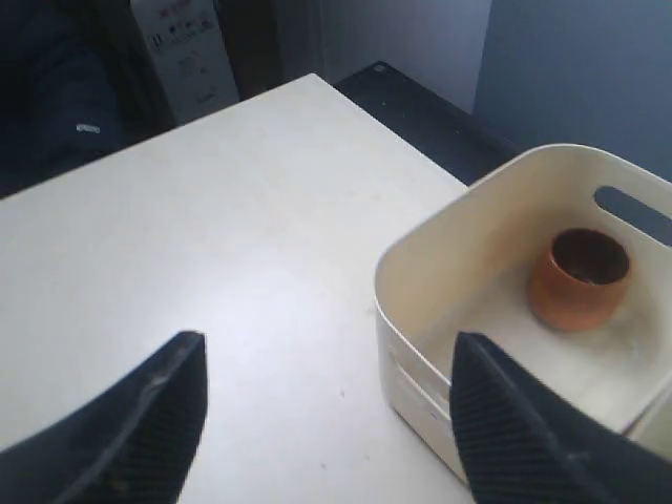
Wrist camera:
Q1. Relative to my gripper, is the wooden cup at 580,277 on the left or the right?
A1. right

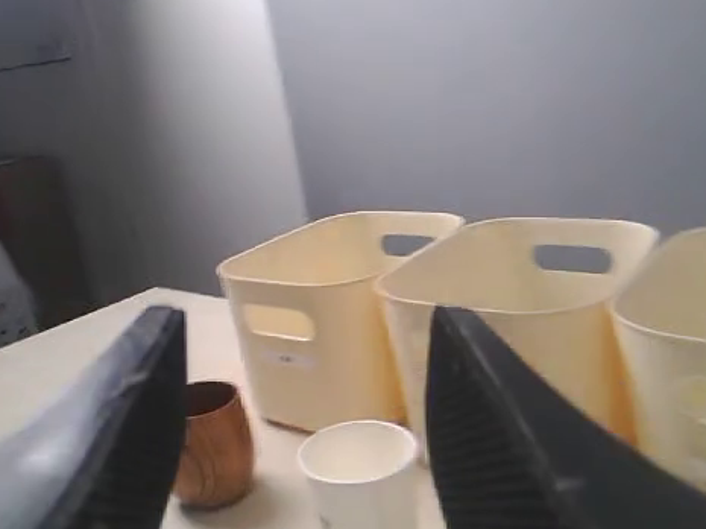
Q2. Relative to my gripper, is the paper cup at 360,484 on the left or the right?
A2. right

